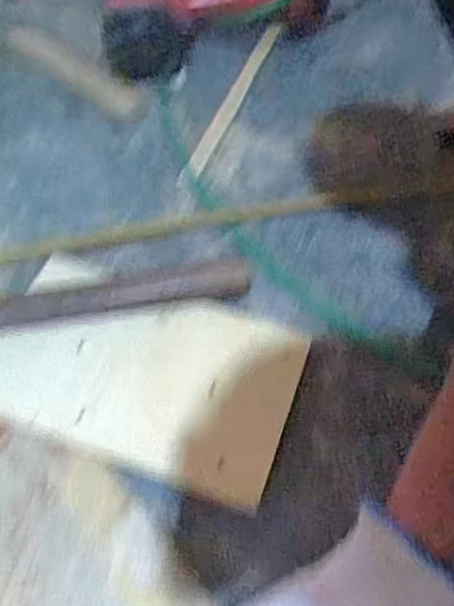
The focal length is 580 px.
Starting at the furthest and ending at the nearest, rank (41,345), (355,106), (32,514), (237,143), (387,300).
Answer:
(355,106) → (237,143) → (387,300) → (41,345) → (32,514)

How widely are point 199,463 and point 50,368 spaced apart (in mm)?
146

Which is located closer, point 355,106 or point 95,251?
point 95,251

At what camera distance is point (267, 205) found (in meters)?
0.594

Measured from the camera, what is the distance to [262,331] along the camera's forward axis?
530mm

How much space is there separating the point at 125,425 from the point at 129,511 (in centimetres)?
6.6

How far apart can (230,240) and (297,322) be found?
106 mm

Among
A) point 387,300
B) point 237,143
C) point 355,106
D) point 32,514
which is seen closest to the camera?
point 32,514

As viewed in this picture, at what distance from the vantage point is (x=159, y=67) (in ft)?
2.199

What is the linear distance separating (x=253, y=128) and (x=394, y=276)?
228 millimetres

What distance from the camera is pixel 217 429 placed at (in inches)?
18.68

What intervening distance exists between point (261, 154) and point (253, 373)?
25.6cm

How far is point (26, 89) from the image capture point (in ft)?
2.129

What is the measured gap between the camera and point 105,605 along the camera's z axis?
404mm

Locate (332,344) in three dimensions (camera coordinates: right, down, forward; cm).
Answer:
(9.5, 3.7, 51.9)

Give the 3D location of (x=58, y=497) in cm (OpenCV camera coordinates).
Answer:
(-12.8, 14.8, 43.6)

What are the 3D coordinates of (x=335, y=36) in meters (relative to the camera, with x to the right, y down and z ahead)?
(0.129, -0.317, 0.707)

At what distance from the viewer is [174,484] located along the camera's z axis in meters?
0.445

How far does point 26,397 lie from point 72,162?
0.936 feet

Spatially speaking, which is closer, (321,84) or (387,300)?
(387,300)

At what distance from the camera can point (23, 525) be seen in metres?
0.429

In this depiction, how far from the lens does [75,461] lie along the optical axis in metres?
0.445

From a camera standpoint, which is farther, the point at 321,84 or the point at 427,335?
the point at 321,84
